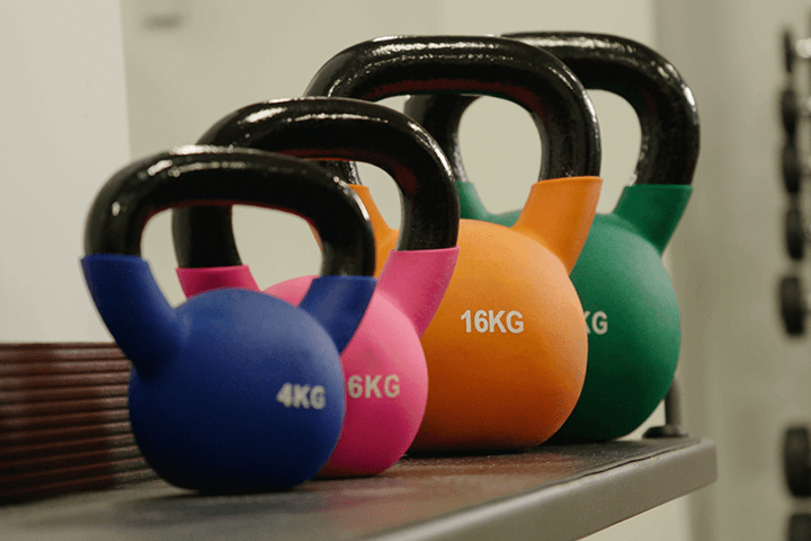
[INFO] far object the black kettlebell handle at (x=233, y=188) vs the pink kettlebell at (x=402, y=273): the pink kettlebell
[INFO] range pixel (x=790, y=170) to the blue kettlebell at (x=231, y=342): 1.48m
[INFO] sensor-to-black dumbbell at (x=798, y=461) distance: 2.00m
